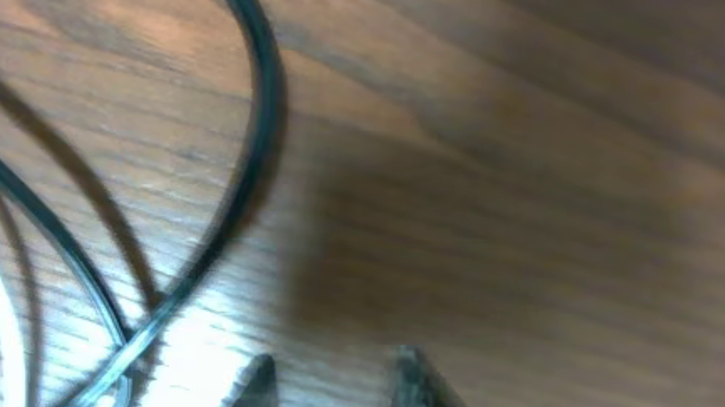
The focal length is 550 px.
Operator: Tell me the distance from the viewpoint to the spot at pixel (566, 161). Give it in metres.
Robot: 0.124 metres
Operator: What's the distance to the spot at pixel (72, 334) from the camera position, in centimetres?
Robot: 11.9 centimetres
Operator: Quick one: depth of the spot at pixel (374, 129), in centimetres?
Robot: 12.2 centimetres
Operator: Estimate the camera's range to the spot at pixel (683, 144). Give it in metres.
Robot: 0.126 metres
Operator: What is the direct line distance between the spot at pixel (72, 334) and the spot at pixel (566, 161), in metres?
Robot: 0.118 metres
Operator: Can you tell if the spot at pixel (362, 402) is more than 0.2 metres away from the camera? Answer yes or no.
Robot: no
